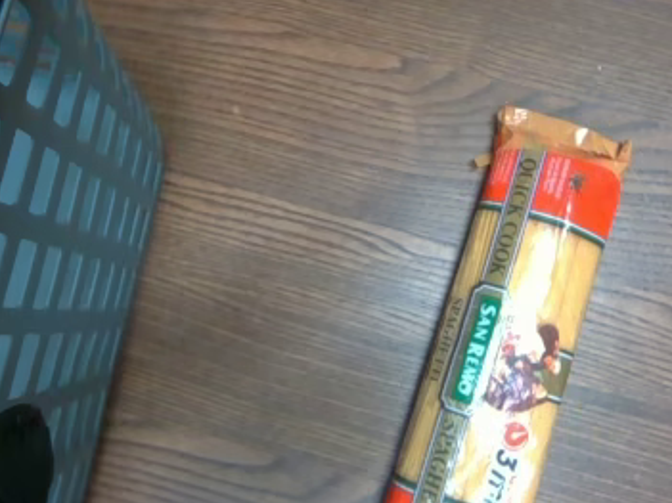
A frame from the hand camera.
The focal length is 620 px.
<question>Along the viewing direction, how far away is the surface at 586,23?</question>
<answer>Approximately 43.3 centimeters.</answer>
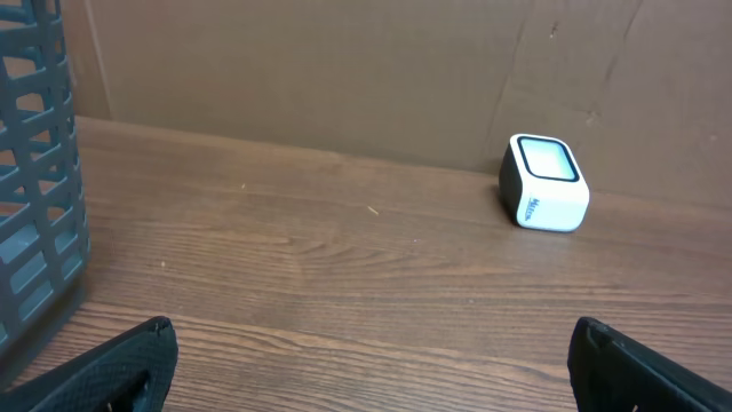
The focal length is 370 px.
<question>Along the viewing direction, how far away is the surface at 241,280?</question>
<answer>Approximately 33.9 centimeters.</answer>
